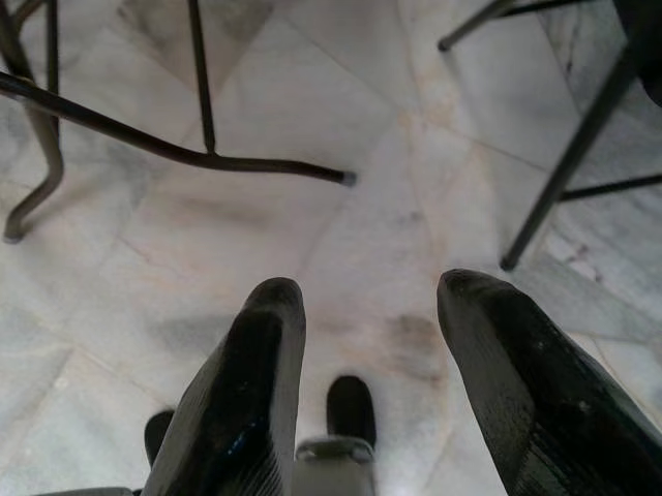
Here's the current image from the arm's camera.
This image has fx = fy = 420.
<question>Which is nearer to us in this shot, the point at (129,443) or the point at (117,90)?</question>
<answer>The point at (129,443), it seems.</answer>
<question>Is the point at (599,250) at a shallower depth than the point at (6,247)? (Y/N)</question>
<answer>Y.</answer>
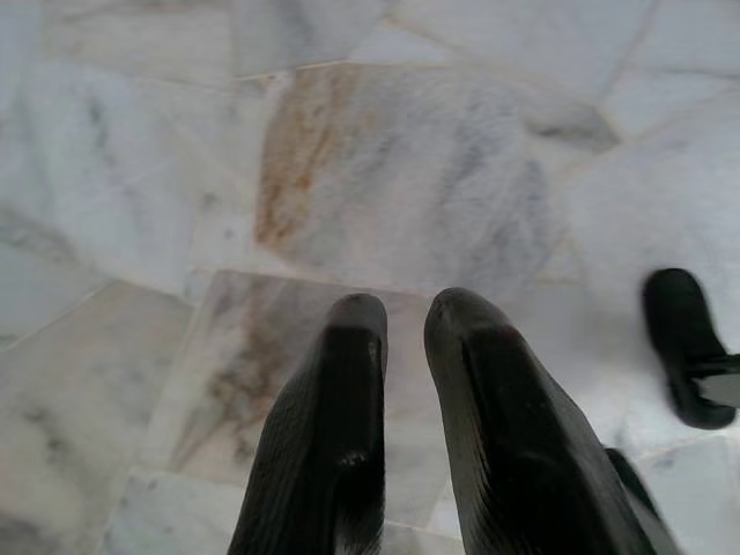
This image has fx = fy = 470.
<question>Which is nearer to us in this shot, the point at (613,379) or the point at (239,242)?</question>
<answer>The point at (613,379), it seems.</answer>
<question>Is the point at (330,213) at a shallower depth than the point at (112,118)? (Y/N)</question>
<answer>Y.</answer>
